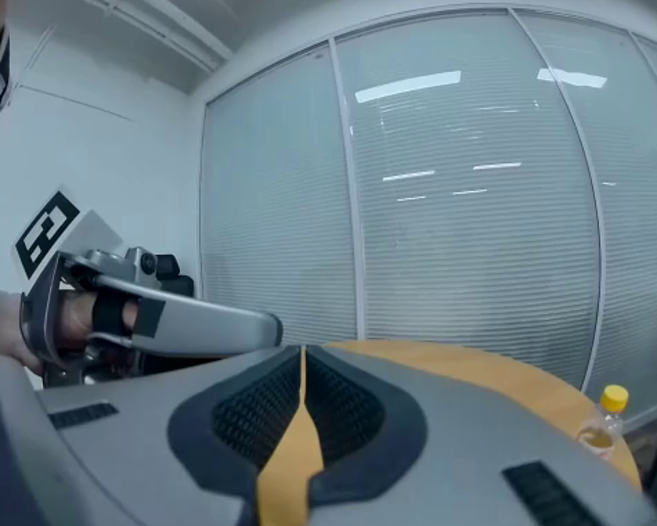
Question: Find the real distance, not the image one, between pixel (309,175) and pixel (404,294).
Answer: Around 0.708m, point to point.

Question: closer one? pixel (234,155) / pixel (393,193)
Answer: pixel (393,193)

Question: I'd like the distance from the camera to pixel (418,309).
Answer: Roughly 0.857m.

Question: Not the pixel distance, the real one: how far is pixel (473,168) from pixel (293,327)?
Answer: Close to 1.099m.

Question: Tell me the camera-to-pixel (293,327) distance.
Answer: I'd estimate 1.067m.

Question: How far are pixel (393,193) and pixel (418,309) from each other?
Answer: I'd say 0.497m.

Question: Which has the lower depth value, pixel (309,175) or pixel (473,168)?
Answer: Pixel (473,168) is nearer the lens.

